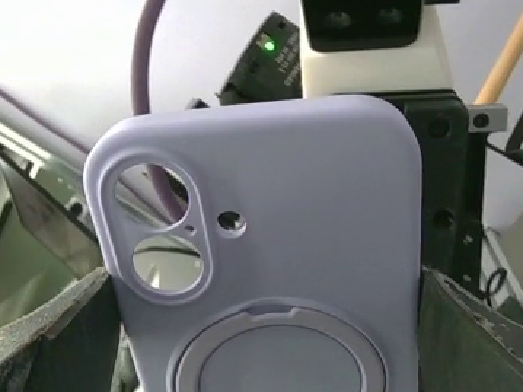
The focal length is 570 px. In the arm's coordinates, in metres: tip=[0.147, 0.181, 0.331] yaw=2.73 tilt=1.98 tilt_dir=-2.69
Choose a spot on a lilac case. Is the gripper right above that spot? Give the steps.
Lilac case: at (276, 365)
Where the gripper would land: (393, 358)
Gap right in the picture ~ -0.018 m
Gap up in the picture ~ -0.004 m
Picture right, in the arm's axes = (cos(yaw), sin(yaw)) = (cos(2.73), sin(2.73)) = (-0.916, 0.400)
Picture up, in the arm's axes = (-sin(yaw), cos(yaw)) = (-0.400, -0.916)
Move = gap right * picture right + gap up * picture up = -0.018 * (-0.916, 0.400) + (-0.004) * (-0.400, -0.916) = (0.018, -0.004) m
Goal = tip + move = (0.147, 0.181) + (0.018, -0.004) = (0.165, 0.177) m
Length of the move = sqrt(0.018**2 + (-0.004)**2) = 0.018 m
Lined up (within 0.02 m)? 0.018 < 0.02, so yes
